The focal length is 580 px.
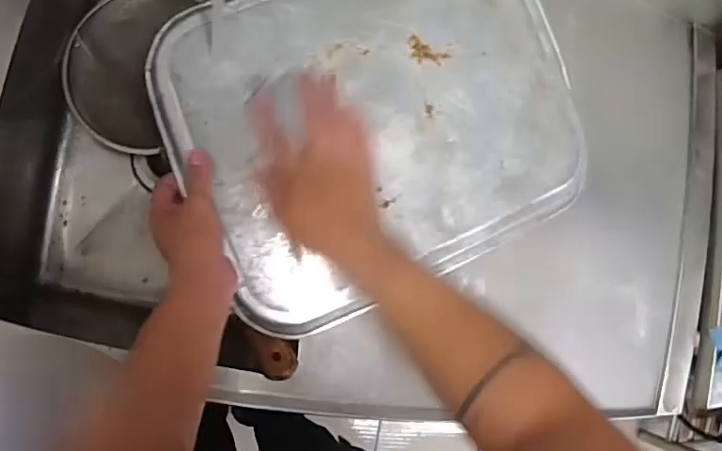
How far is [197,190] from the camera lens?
52.4 centimetres

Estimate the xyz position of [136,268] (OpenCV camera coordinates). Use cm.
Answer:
(-31.7, 6.5, 77.9)

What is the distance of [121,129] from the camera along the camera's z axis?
694 millimetres

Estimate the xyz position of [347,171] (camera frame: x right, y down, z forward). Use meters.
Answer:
(-0.013, -0.050, 0.541)

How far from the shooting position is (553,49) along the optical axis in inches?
25.19

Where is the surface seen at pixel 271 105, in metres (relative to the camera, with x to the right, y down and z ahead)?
(-0.089, -0.117, 0.559)

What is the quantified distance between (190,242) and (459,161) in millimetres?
287

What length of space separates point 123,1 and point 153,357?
55.9 centimetres

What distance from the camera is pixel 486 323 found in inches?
17.84

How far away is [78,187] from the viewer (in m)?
0.768

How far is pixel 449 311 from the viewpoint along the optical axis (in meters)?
0.461

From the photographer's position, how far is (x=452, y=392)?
433 millimetres

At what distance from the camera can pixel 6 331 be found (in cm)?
46.0

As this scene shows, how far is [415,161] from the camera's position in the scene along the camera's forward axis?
1.957 feet
